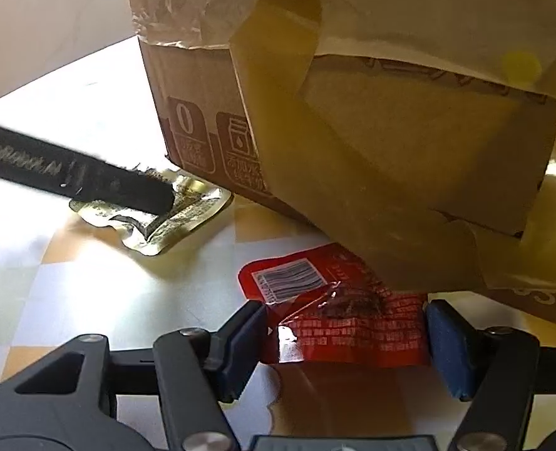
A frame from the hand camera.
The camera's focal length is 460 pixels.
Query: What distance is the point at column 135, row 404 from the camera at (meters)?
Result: 0.160m or so.
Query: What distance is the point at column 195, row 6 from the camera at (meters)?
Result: 0.188m or so.
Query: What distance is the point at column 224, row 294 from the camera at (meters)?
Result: 0.200m or so.
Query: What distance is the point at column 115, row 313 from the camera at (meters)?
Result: 0.201m or so.
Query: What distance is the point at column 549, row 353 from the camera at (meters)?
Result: 0.081m or so.
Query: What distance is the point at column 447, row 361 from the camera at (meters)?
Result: 0.104m or so.
